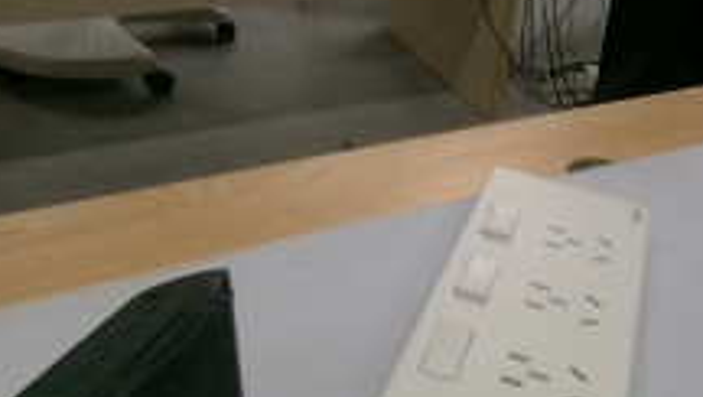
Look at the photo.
> What's the distance from my viewpoint to the surface at [56, 105]?
around 173.4 centimetres
> How far off is the surface at [252, 268] from whoever took this picture?
around 33.5 centimetres
> the depth at the power strip at [506, 372]?
around 25.3 centimetres
> Would the surface at [502, 154] be farther from the viewpoint than the surface at [668, 340]?
yes
> nearer the camera? the surface at [128, 69] or the surface at [629, 362]
the surface at [629, 362]
> How far away from the viewer does the surface at [310, 200] sit?
around 41.9 centimetres
